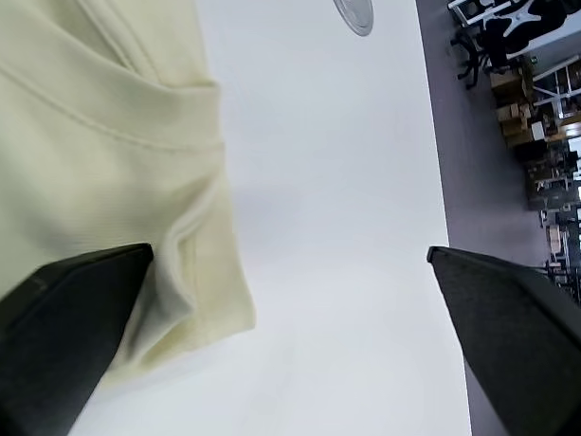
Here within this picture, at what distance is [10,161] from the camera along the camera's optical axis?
0.248ft

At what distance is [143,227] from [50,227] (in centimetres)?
2.4

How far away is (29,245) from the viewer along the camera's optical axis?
0.079 meters

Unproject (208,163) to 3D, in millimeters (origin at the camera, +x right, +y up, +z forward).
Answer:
(-33, 22, 117)

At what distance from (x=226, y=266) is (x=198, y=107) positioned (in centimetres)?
6.3

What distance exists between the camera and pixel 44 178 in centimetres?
8.1

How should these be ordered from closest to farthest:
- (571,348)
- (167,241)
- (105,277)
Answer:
(571,348) < (105,277) < (167,241)

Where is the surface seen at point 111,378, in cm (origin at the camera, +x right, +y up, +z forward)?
(-5.5, -4.9, 8.6)

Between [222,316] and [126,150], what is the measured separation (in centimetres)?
6.9

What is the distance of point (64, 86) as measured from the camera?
0.284 feet

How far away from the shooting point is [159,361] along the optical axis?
0.312 ft

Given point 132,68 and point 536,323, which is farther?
point 132,68

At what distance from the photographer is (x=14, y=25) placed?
8.0 cm

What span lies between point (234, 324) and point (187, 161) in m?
0.067

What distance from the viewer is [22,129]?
0.079 metres

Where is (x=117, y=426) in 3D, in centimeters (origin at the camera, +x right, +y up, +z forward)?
(-5.3, -6.4, 8.5)

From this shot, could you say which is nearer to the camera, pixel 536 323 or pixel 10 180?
pixel 536 323

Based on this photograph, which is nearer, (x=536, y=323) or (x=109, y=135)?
(x=536, y=323)

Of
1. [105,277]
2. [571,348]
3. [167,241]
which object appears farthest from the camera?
[167,241]

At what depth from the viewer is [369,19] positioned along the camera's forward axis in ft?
0.790

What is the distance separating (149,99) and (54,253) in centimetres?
5.7

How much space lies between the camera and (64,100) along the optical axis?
0.284ft

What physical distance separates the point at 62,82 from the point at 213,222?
0.204ft
